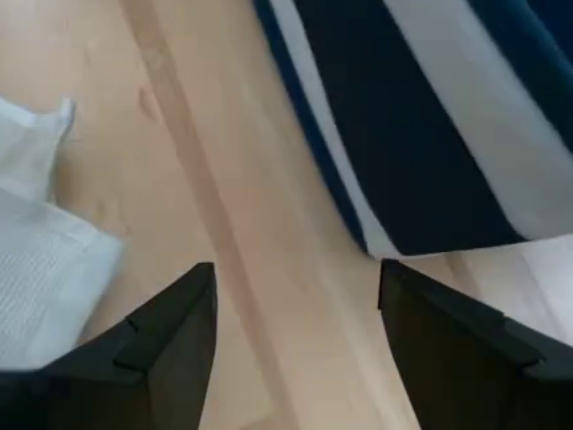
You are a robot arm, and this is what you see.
**Question:** Tell me the end-effector-frame translation to the white fabric seen at (555, 202).
**Answer:** Right by 6.3 centimeters; up by 2.2 centimeters; forward by 0.4 centimeters.

